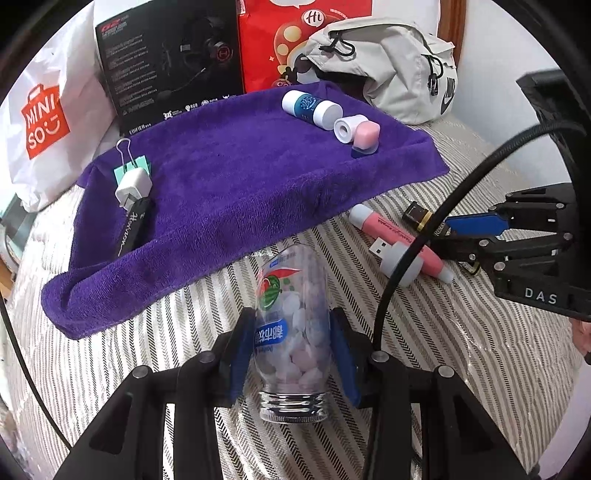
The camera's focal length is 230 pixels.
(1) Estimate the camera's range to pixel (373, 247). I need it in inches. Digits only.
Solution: 5.5
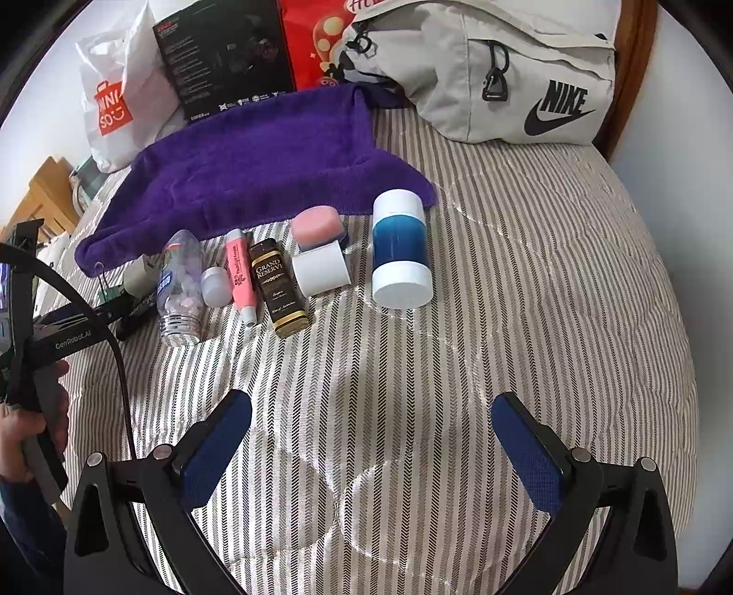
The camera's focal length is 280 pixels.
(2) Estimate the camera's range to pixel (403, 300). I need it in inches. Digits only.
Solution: 6.6
